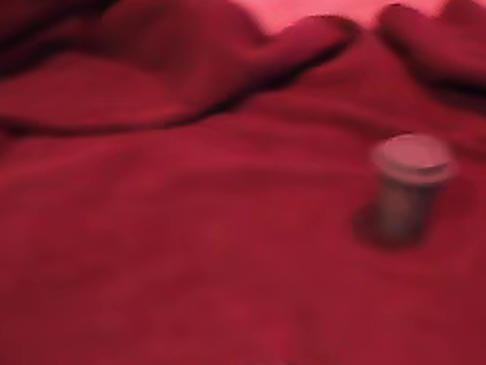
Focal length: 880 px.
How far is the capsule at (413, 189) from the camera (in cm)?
40.7
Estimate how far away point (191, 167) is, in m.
0.451
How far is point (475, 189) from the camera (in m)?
0.448
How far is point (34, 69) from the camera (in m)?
0.499
